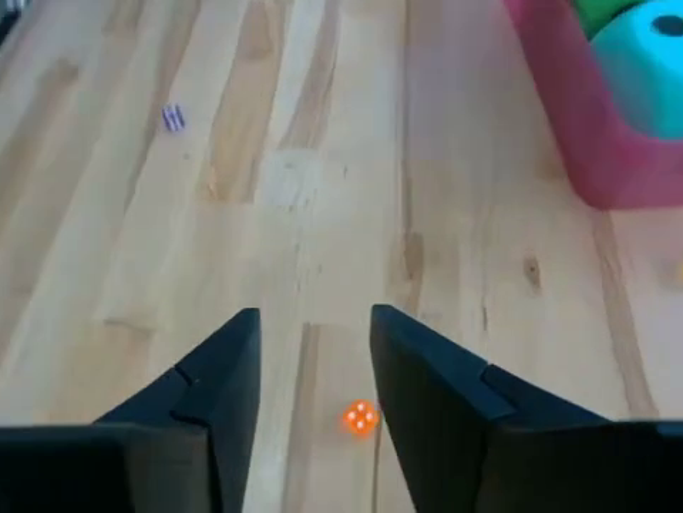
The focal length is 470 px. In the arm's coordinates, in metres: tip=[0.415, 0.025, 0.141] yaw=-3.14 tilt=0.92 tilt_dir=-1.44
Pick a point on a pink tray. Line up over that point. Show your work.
Pink tray: pixel (632, 171)
Going straight down, the gripper lands at: (349, 442)
Gap right in the image ~ 0.162 m
Gap up in the image ~ 0.127 m
Image right, in the arm's axes = (cos(yaw), sin(yaw)) = (cos(-3.14), sin(-3.14)) = (-1.000, -0.002)
Image up, in the arm's axes = (-sin(yaw), cos(yaw)) = (0.002, -1.000)
Move = gap right * image right + gap up * image up = 0.162 * (-1.000, -0.002) + 0.127 * (0.002, -1.000) = (-0.162, -0.127) m
Goal = tip + move = (0.415, 0.025) + (-0.162, -0.127) = (0.253, -0.102) m
Length of the move = sqrt((-0.162)**2 + (-0.127)**2) = 0.206 m
Lined up to begin with (within 0.02 m)? 0.206 >= 0.02, so no
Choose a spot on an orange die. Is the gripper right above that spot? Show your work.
Orange die: pixel (360, 415)
Going straight down, the gripper lands at: (349, 442)
Gap right in the image ~ 0.007 m
Gap up in the image ~ 0.013 m
Image right, in the arm's axes = (cos(yaw), sin(yaw)) = (cos(-3.14), sin(-3.14)) = (-1.000, -0.002)
Image up, in the arm's axes = (-sin(yaw), cos(yaw)) = (0.002, -1.000)
Move = gap right * image right + gap up * image up = 0.007 * (-1.000, -0.002) + 0.013 * (0.002, -1.000) = (-0.007, -0.013) m
Goal = tip + move = (0.415, 0.025) + (-0.007, -0.013) = (0.408, 0.012) m
Length of the move = sqrt((-0.007)**2 + (-0.013)**2) = 0.015 m
Lined up (within 0.02 m)? 0.015 < 0.02, so yes
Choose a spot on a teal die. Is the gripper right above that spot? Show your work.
Teal die: pixel (668, 47)
Going straight down, the gripper lands at: (349, 442)
Gap right in the image ~ 0.170 m
Gap up in the image ~ 0.164 m
Image right, in the arm's axes = (cos(yaw), sin(yaw)) = (cos(-3.14), sin(-3.14)) = (-1.000, -0.002)
Image up, in the arm's axes = (-sin(yaw), cos(yaw)) = (0.002, -1.000)
Move = gap right * image right + gap up * image up = 0.170 * (-1.000, -0.002) + 0.164 * (0.002, -1.000) = (-0.170, -0.164) m
Goal = tip + move = (0.415, 0.025) + (-0.170, -0.164) = (0.245, -0.139) m
Length of the move = sqrt((-0.170)**2 + (-0.164)**2) = 0.236 m
Lined up (within 0.02 m)? 0.236 >= 0.02, so no
